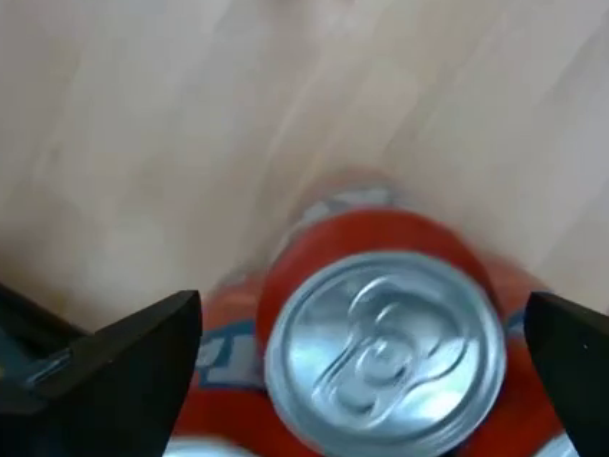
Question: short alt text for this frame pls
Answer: Gripper over red drink can

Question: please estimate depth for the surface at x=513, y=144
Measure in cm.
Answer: 21.9 centimetres

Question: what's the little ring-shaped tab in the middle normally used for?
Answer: It's pulled up to open the drink.

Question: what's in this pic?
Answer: A blurry close-up of a red drink can with a silver top between two black gripper fingers, with more red shapes around it, over a pale wood-look surface.

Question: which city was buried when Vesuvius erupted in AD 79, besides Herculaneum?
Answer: Pompeii was buried in that eruption.

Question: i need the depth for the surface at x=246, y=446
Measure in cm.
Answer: 12.6 centimetres

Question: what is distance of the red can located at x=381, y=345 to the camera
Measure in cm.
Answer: 11.4 centimetres

